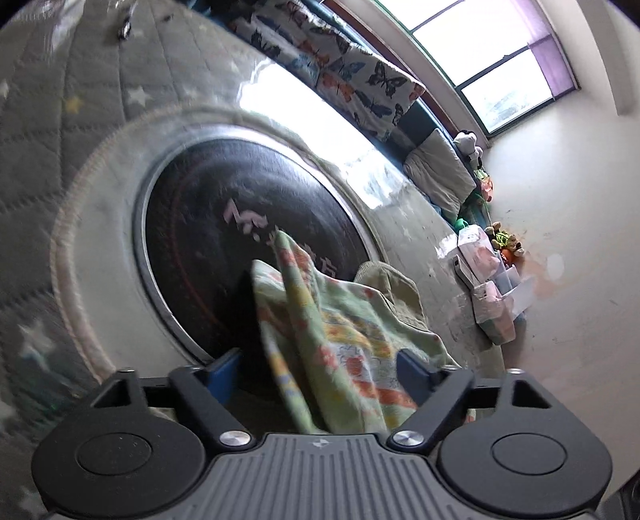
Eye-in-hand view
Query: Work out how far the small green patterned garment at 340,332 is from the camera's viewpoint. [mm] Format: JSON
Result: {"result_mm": 196}
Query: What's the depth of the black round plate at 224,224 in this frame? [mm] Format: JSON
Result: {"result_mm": 205}
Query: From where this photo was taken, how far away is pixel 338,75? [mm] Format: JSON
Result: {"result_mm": 1449}
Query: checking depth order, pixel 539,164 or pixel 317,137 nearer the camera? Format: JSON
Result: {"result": "pixel 317,137"}
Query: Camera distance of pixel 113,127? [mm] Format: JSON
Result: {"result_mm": 155}
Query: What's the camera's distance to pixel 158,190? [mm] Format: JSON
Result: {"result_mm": 174}
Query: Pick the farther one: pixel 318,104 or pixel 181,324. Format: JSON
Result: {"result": "pixel 318,104"}
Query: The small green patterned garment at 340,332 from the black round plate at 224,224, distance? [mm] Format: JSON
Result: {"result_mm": 112}
